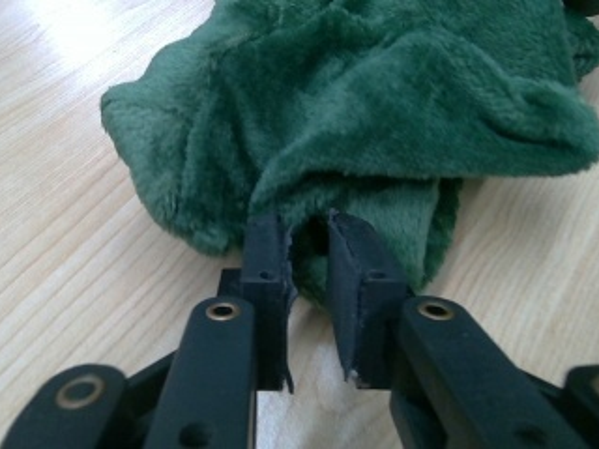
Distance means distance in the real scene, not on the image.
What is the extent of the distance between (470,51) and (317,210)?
0.195ft

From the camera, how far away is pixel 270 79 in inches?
4.87

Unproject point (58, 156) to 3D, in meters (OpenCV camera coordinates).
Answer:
(-0.115, -0.033, 0.184)

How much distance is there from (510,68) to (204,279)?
0.382 feet

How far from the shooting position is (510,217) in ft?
0.48

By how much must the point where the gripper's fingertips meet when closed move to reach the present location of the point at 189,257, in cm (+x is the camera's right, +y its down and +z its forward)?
(-4.0, 0.5, 3.4)

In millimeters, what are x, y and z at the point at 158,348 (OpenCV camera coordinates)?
(-47, 41, 130)

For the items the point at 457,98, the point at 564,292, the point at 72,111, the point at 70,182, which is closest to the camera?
the point at 457,98

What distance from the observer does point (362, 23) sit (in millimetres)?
130

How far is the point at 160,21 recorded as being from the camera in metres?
0.24

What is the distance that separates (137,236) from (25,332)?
0.170 feet

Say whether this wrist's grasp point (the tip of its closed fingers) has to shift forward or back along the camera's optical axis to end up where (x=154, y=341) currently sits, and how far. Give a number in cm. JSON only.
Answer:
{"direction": "forward", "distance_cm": 1.8}

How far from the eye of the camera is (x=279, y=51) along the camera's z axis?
12.4 cm

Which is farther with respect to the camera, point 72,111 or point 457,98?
point 72,111

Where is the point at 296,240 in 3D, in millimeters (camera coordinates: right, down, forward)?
(-1, 4, 99)

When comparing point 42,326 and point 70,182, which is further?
point 70,182

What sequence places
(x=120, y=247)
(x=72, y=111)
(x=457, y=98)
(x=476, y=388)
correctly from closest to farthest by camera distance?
(x=476, y=388)
(x=457, y=98)
(x=120, y=247)
(x=72, y=111)

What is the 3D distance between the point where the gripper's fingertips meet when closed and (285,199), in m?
0.02

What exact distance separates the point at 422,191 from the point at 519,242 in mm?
44

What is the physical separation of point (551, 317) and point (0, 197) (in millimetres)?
220

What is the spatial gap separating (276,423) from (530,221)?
0.349ft

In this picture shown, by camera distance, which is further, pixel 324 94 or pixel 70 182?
pixel 70 182

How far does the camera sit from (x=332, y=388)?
12.0 cm

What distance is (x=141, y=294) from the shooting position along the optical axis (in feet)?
0.46

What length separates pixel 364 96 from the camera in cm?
10.8

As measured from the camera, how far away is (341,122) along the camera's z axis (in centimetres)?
10.7

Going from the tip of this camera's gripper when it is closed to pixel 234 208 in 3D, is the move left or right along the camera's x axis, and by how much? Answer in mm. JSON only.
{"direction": "left", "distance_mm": 18}
